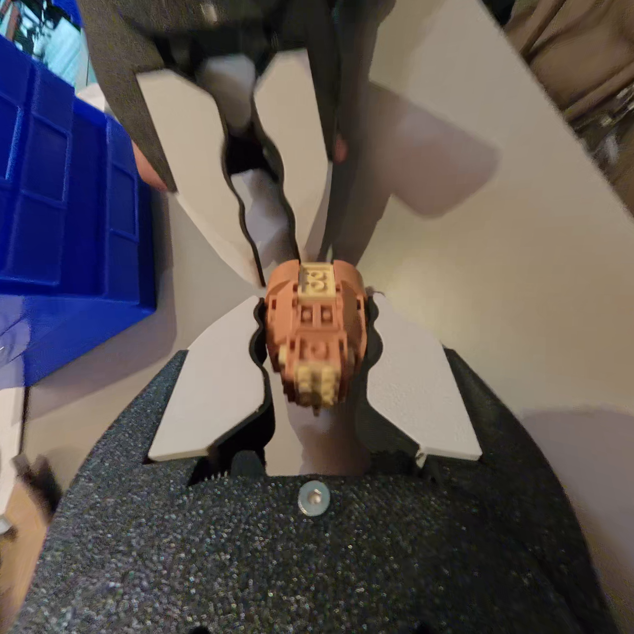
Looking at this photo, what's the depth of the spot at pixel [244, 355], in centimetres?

Around 8.9 cm.

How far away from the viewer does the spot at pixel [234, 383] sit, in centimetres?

Around 7.8 cm.

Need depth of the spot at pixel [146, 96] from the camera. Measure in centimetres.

Around 10.4 cm.

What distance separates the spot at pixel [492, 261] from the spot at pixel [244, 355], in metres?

Around 0.123 m.

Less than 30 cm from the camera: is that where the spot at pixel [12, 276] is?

Yes.

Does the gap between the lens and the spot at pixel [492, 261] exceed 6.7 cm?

Yes.

